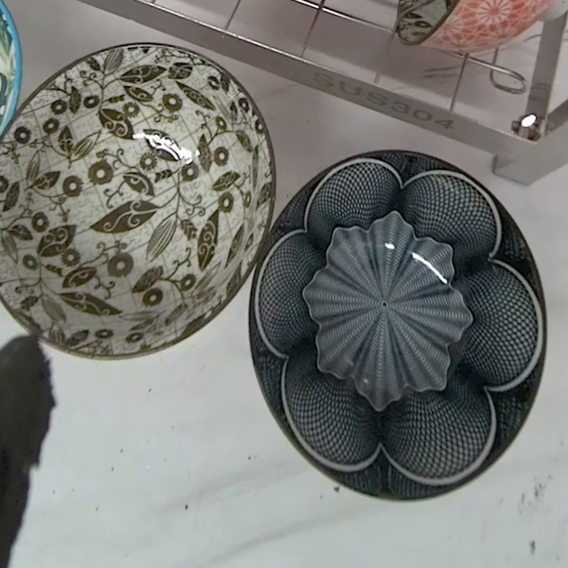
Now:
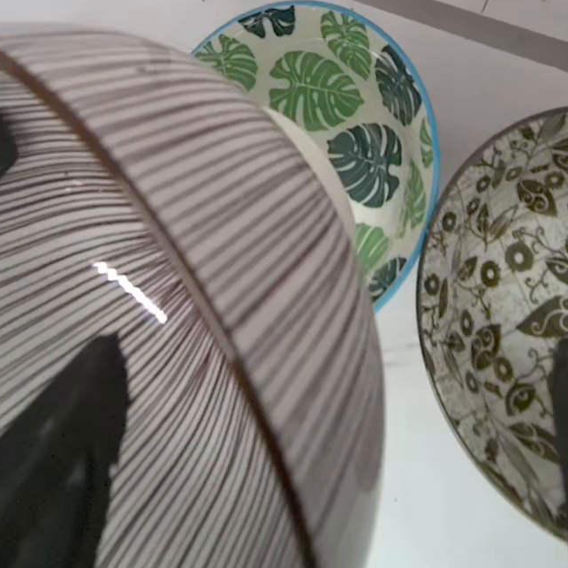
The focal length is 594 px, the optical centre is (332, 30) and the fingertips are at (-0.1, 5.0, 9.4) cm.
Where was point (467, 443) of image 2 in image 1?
[5, 298]
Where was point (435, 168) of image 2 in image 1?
[14, 93]
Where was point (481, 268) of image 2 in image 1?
[64, 181]
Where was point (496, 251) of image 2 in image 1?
[79, 168]
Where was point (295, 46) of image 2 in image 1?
out of view
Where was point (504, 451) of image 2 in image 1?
[42, 305]
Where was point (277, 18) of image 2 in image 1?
out of view
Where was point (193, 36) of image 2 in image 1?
out of view
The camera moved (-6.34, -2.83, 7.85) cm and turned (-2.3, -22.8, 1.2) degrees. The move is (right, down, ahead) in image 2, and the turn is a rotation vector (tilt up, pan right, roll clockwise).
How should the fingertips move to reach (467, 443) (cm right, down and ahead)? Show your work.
Same point in image 1: (5, 298)
Lens distortion: small
Without the rotation = (5, 298) rotated by (2.3, 22.8, -1.2) degrees = (276, 244)
Parallax in y = 244 − 443 = -199 px
Pixels from centre = 244 − 30 = 214 px
Depth = (focal length × move down − pixels from centre × move ahead) ÷ parallax = (594 × (-2.83) − 214 × 7.85) ÷ (-199) = (-1681.02 − 1679.9) ÷ (-199) = -3360.92 ÷ (-199) = 16.9 cm
Right of the camera ≈ 3.9 cm
Down from the camera ≈ 11.1 cm
Offset = (right, down, depth) − fingertips = (3.9, 11.1, 16.9) − (-0.1, 5.0, 9.4) = (4.0, 6.1, 7.5) cm
Between the fingers? no
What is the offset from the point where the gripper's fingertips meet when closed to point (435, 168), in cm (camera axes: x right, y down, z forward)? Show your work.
Same point in image 1: (14, 93)
Lens distortion: small
Without the rotation = (14, 93) rotated by (2.3, 22.8, -1.2) degrees = (278, 66)
Parallax in x = 278 − 435 = -157 px
Pixels from centre = 278 − 332 = -54 px
Depth = (focal length × move right − pixels from centre × move ahead) ÷ parallax = (594 × (-6.34) − (-54) × 7.85) ÷ (-157) = (-3765.96 − (-423.9)) ÷ (-157) = -3342.06 ÷ (-157) = 21.3 cm
Right of the camera ≈ 3.7 cm
Down from the camera ≈ 4.6 cm
Offset = (right, down, depth) − fingertips = (3.7, 4.6, 21.3) − (-0.1, 5.0, 9.4) = (3.8, -0.4, 11.9) cm
Between the fingers? no
